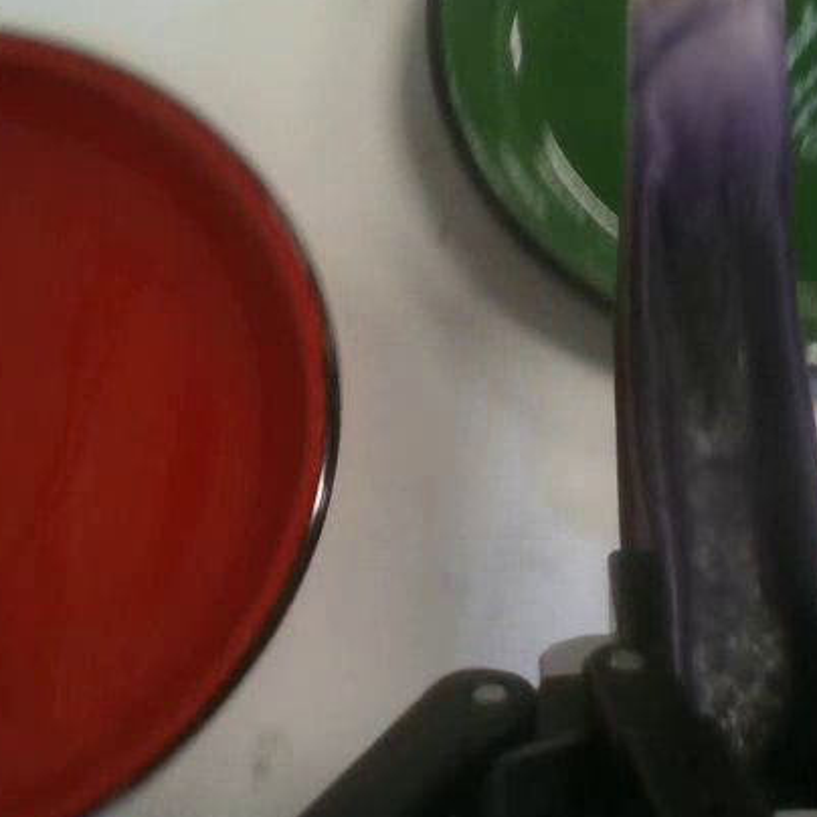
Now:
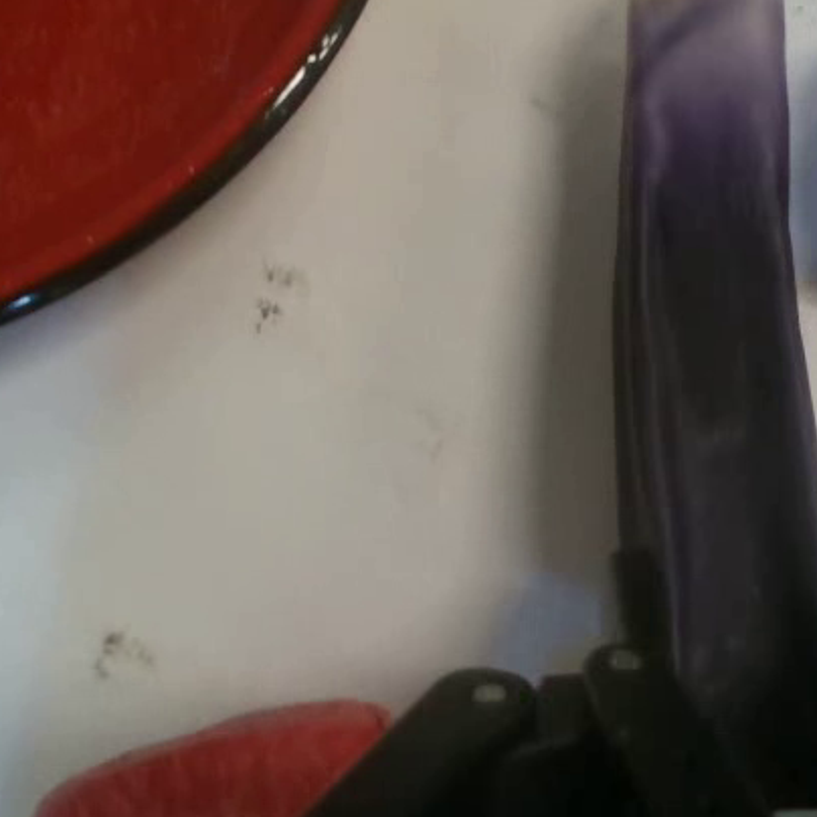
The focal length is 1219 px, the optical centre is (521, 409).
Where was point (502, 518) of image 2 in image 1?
out of view
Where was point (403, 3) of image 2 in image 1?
[339, 527]
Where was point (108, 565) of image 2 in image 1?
out of view
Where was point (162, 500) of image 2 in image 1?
out of view
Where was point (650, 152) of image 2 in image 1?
moved
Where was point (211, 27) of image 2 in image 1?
[202, 571]
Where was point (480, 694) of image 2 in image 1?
on the gripper
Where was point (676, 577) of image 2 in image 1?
moved
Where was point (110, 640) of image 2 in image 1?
out of view
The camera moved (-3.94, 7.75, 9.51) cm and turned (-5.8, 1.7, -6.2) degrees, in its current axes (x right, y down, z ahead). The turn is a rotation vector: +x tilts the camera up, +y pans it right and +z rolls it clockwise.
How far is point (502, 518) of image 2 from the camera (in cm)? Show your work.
Same point in image 1: out of view, so can't triangulate
Depth by eye ≈ 24.2 cm
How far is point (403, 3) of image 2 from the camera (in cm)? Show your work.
Same point in image 1: (339, 527)
Lens distortion: small
With the camera's turn undone = (339, 527) rotated by (5.8, -1.7, 6.2) degrees = (298, 381)
Disparity in y = 381 - 3 = 378 px
Pixels from centre = 381 - 409 = -28 px
Depth = (focal length * move down - pixels from centre * move ahead) / disparity = (1219 * 7.75 - (-28) * 9.51) / 378 = (9447.25 - (-266.28)) / 378 = 9713.53 / 378 = 25.7 cm
